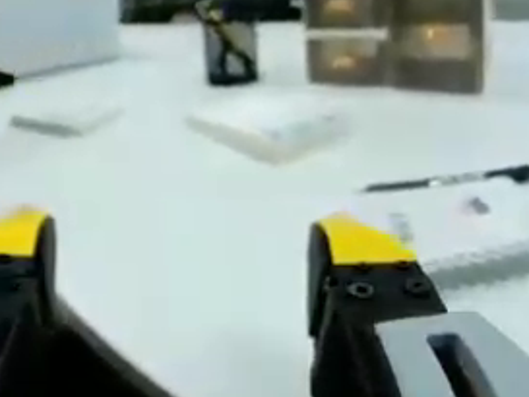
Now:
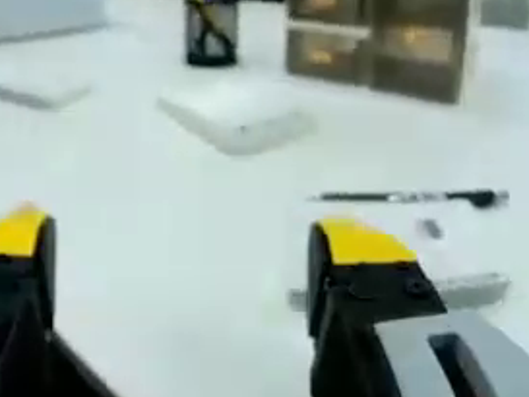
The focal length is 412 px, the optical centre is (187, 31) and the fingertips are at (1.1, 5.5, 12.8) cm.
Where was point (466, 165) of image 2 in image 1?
[499, 146]
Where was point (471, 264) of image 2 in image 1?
[518, 232]
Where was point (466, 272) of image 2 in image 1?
[513, 240]
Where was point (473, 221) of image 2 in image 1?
[515, 195]
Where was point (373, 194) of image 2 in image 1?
[413, 182]
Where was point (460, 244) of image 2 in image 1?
[505, 217]
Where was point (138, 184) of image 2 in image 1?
[174, 198]
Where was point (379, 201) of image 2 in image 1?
[421, 187]
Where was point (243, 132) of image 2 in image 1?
[274, 139]
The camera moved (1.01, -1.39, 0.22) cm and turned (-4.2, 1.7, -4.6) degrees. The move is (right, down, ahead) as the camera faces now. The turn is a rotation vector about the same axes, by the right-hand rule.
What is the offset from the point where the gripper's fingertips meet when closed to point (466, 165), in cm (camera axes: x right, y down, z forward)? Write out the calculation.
Match in image 1: (499, 146)
Lens distortion: too large to triangulate
Estimated depth: about 25.5 cm
Right of the camera: about 21.7 cm
Down from the camera: about 10.5 cm
Offset = (right, down, depth) - fingertips = (21.7, 10.5, 25.5) - (1.1, 5.5, 12.8) = (20.6, 5.0, 12.7) cm
Would closing now pinch that exact spot? no
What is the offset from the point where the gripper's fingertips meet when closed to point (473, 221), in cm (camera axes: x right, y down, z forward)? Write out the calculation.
Match in image 1: (515, 195)
Lens distortion: too large to triangulate
Estimated depth: about 18.0 cm
Right of the camera: about 16.9 cm
Down from the camera: about 11.3 cm
Offset = (right, down, depth) - fingertips = (16.9, 11.3, 18.0) - (1.1, 5.5, 12.8) = (15.8, 5.8, 5.2) cm
Would closing now pinch that exact spot? no
